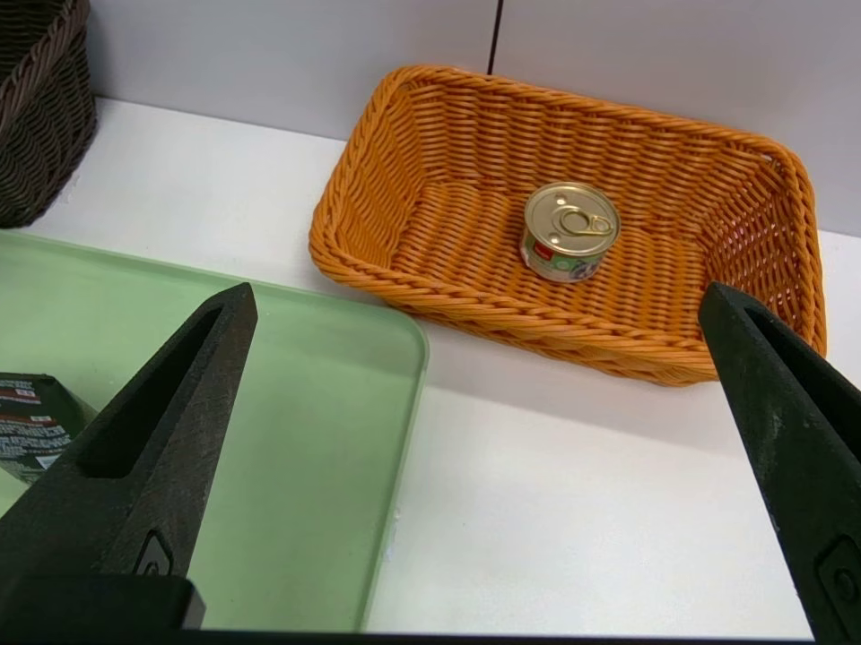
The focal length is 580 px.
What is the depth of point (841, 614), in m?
0.073
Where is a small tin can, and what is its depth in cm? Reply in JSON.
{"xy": [569, 211], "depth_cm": 40.9}
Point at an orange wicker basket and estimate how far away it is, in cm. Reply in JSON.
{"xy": [466, 137], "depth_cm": 44.5}
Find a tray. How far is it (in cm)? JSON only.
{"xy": [39, 305], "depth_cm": 40.0}
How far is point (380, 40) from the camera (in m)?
0.422
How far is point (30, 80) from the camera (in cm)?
37.5
